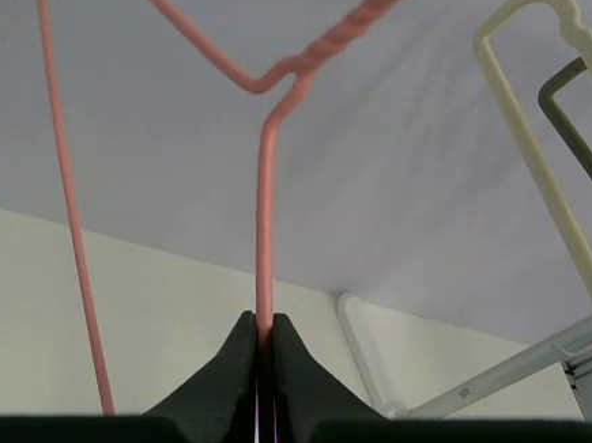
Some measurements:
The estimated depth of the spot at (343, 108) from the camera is 50.1 centimetres.
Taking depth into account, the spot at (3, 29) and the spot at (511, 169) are 50.2 centimetres apart.
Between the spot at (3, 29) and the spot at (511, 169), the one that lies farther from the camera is the spot at (511, 169).
